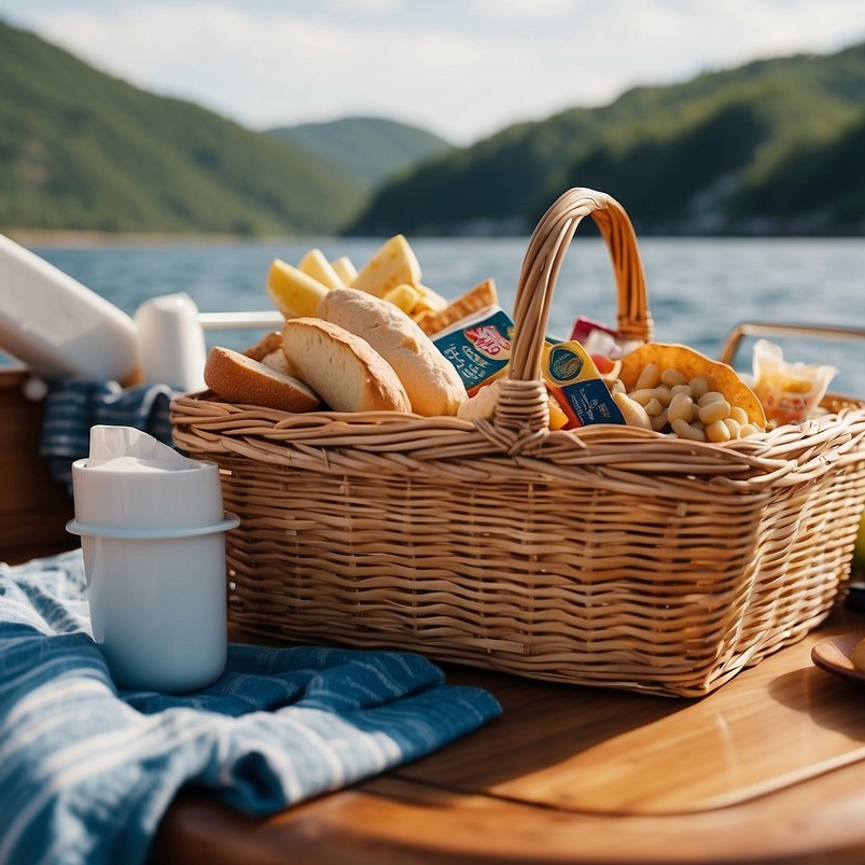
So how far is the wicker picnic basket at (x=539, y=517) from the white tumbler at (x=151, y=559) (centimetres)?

approximately 22.5 centimetres

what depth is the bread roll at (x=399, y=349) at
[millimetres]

approximately 1156 millimetres

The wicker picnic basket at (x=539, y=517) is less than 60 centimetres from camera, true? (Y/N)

N

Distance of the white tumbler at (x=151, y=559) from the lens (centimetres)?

approximately 102.4 centimetres

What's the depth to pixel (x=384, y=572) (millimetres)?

approximately 1104 millimetres

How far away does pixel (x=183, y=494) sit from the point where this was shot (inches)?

approximately 40.2 inches

